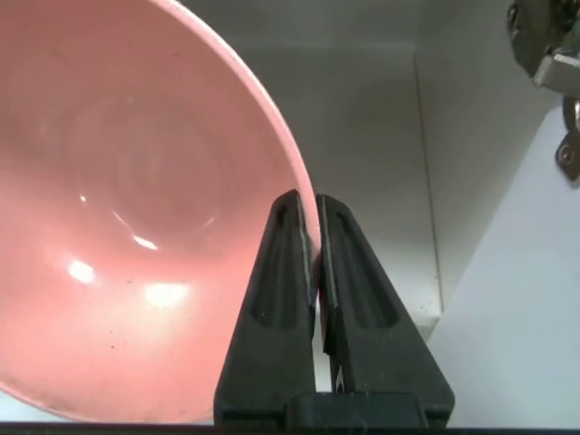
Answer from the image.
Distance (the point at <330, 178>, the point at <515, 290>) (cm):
27
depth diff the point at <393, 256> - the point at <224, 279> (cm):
23
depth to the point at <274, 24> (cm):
66
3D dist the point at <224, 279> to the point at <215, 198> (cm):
3
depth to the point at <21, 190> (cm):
16
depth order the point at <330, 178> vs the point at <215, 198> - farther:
point at <330, 178>
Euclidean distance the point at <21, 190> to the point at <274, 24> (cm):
60
